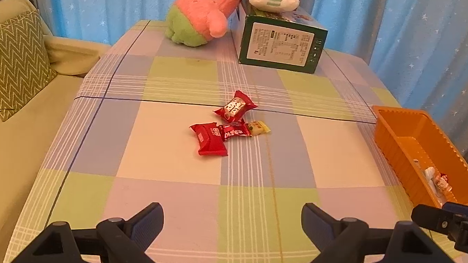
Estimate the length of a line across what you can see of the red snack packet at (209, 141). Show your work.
Real size ≈ 5.0 cm
Edges: (204, 123), (213, 154)
Size in the image = √((213 - 204)² + (154 - 123)²) = 32 px
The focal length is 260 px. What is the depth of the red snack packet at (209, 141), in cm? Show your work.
Depth = focal length · real size / size in the image = 260 · 5.0 / 32 = 40.6 cm
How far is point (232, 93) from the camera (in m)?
0.505
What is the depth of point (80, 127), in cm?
38.0
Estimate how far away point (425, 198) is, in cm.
33.5
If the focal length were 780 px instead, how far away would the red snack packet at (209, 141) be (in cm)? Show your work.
Depth = focal length · real size / size in the image = 780 · 5.0 / 32 = 121.9 cm
